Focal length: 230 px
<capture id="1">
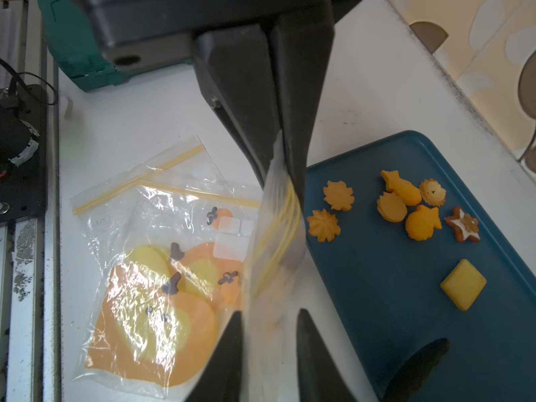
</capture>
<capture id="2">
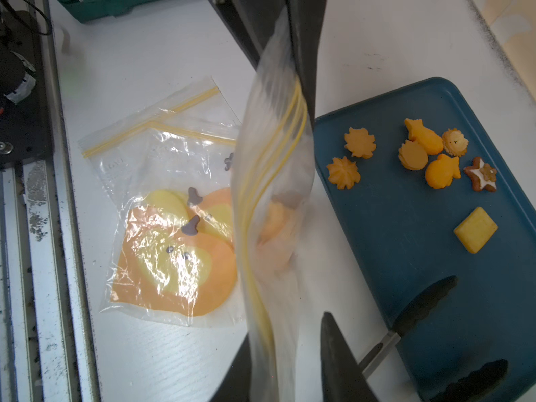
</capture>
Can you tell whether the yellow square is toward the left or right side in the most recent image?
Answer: right
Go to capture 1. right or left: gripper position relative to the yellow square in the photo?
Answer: left
